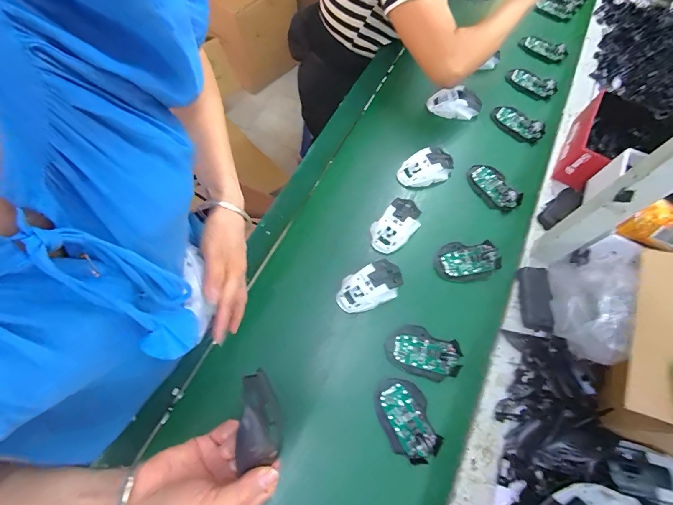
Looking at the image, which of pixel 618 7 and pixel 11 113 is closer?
pixel 11 113

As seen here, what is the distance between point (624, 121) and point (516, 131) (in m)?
0.20

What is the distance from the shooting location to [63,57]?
0.17 meters

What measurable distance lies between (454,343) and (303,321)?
0.905 ft

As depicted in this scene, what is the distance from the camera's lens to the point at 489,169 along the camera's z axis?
2.225 feet

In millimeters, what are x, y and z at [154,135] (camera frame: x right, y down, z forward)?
(-119, -77, 218)

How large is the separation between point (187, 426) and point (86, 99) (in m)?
0.47

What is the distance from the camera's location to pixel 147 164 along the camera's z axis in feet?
0.72

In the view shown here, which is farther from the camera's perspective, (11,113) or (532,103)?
(532,103)

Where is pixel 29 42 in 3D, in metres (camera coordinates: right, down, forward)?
(-0.142, -0.097, 0.154)

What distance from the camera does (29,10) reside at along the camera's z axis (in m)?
0.15

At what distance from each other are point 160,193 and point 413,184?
511mm

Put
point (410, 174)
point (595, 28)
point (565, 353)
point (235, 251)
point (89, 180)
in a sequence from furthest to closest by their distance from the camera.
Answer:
1. point (595, 28)
2. point (410, 174)
3. point (565, 353)
4. point (235, 251)
5. point (89, 180)

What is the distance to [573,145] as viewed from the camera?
651 millimetres

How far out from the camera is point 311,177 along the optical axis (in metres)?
0.66

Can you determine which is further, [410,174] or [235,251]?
[410,174]

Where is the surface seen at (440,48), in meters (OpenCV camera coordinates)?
(0.192, -0.376, 0.612)

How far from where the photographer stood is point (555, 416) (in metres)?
0.49

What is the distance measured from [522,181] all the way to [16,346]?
772 mm

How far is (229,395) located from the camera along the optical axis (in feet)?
1.75

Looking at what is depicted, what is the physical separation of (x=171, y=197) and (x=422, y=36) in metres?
0.60

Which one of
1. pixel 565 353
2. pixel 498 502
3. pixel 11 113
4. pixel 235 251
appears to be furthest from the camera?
pixel 565 353

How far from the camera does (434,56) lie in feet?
2.05
